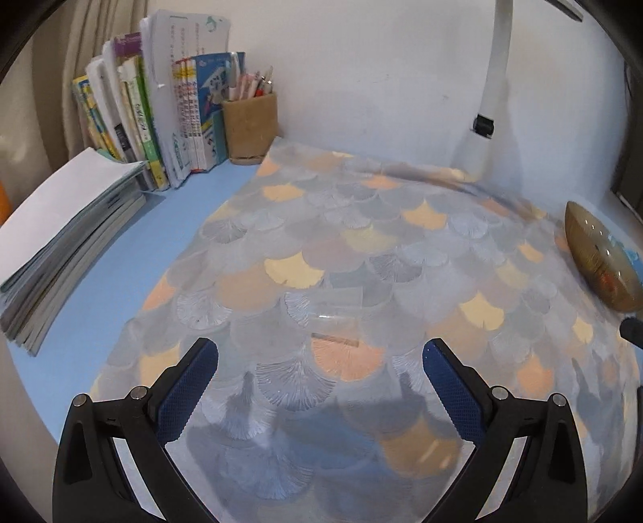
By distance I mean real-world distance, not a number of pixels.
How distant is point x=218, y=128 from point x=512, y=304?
That's roughly 49.2 cm.
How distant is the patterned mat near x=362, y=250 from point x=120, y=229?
That's roughly 32.8 cm.
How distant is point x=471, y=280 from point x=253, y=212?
That's roughly 25.9 cm.
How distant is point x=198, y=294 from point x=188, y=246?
That's roughly 7.3 cm.
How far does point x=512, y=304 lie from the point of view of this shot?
Depth: 20.3 cm.
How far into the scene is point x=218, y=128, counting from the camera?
Depth: 34.8 cm.
